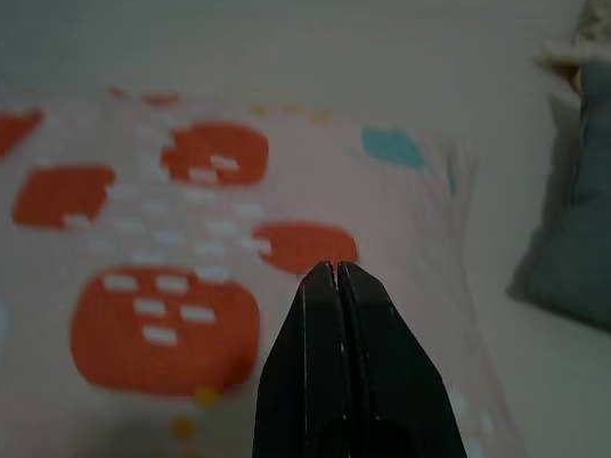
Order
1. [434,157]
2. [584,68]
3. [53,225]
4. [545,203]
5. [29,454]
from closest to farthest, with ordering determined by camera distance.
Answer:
[29,454]
[53,225]
[434,157]
[545,203]
[584,68]

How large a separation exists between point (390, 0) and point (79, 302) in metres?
0.818

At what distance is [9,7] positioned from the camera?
776 mm

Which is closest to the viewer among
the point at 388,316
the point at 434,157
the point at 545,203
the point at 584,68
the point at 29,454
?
the point at 388,316

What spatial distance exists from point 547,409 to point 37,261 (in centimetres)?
39.5

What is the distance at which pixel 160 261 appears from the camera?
25.2cm

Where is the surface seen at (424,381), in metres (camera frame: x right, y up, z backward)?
(0.018, -0.024, -0.073)

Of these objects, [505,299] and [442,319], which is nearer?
[442,319]

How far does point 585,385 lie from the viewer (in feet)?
1.338

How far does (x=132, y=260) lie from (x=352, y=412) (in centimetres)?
20.7

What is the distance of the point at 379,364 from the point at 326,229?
0.202m

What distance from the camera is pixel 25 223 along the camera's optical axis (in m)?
0.266

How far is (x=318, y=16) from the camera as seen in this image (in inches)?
31.60

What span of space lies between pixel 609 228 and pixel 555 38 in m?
0.596

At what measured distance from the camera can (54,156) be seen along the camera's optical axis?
30.5cm

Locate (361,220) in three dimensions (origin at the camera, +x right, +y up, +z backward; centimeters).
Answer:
(3.4, 0.5, -28.8)

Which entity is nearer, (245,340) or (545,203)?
(245,340)

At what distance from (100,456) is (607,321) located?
0.414 m

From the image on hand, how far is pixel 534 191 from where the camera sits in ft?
1.821

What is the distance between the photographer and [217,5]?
2.620ft

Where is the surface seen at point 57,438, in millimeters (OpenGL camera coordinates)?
(-113, -95, -210)

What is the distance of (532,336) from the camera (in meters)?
0.429
